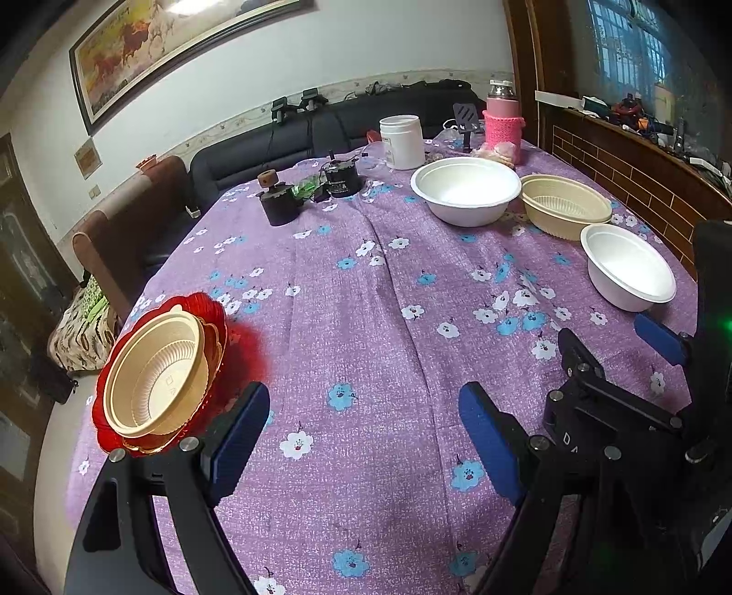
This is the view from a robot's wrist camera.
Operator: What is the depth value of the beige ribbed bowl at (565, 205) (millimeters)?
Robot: 330 mm
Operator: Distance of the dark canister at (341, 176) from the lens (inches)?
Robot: 18 in
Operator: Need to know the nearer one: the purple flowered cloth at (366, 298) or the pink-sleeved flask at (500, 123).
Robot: the purple flowered cloth
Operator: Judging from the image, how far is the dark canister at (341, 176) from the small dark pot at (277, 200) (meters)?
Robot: 0.12 m
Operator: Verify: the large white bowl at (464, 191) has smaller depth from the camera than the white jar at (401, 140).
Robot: yes
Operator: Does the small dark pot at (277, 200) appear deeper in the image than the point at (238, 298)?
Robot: yes
